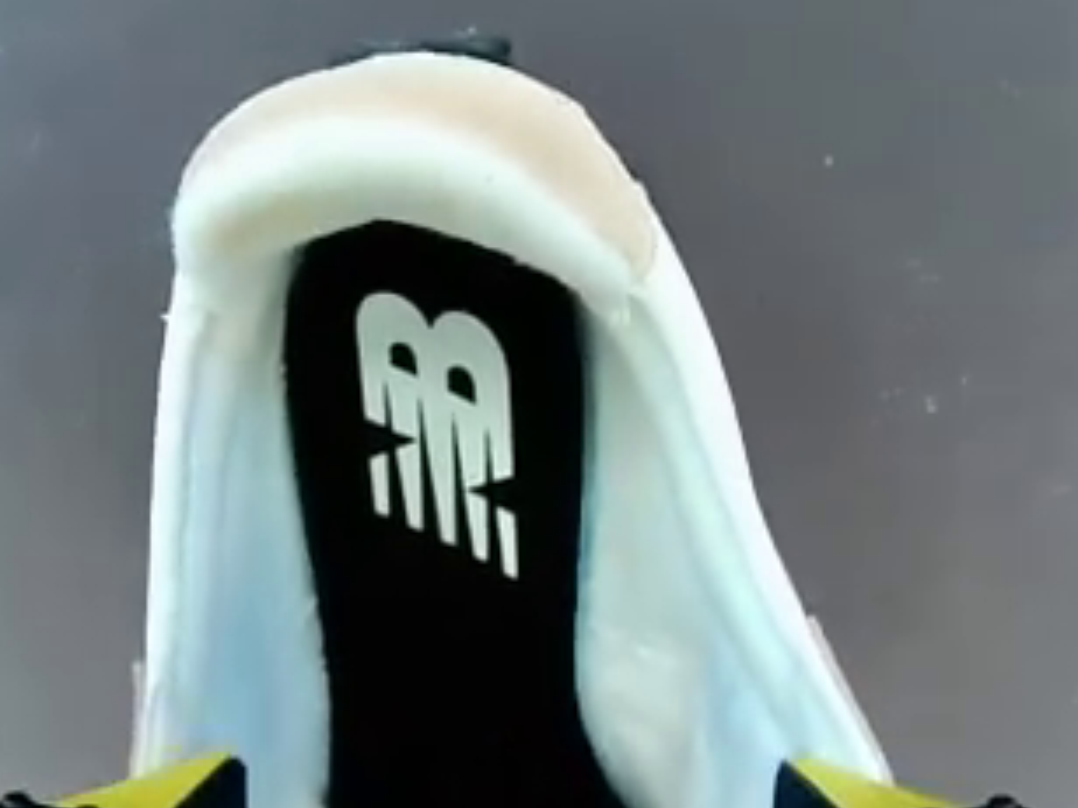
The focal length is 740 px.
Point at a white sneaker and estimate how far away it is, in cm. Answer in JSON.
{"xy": [474, 603], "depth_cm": 15.5}
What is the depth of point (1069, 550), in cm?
18.4
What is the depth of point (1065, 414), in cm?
17.6
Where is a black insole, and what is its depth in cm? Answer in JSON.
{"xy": [435, 383], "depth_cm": 14.3}
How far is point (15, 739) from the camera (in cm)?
22.3
